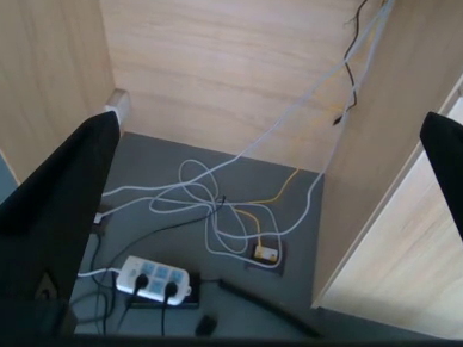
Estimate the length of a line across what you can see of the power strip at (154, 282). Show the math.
Actual size ≈ 8.7 cm
Endpoints: (150, 298), (159, 264)
Size in the image = √((159 − 150)² + (298 − 264)²) = 35 px
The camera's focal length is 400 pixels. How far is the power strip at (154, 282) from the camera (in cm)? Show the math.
Depth = focal length × actual size ÷ size in the image = 400 × 8.7 ÷ 35 = 99.4 cm
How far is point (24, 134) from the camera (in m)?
0.868
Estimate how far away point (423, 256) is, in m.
0.776
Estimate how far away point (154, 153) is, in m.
1.376
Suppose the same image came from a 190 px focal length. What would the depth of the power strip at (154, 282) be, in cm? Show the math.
Depth = focal length × actual size ÷ size in the image = 190 × 8.7 ÷ 35 = 47.2 cm
